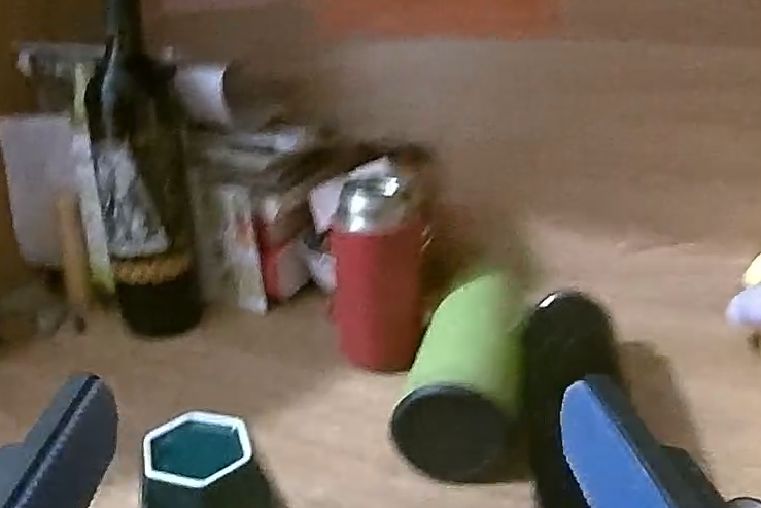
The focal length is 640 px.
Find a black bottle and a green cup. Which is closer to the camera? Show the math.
Black bottle: pixel (133, 116), depth ≈ 43.8 cm
Green cup: pixel (453, 424), depth ≈ 30.9 cm
Depths: 30.9 < 43.8
Closer: green cup
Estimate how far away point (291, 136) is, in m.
0.514
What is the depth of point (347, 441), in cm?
36.5
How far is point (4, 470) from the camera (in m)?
0.081
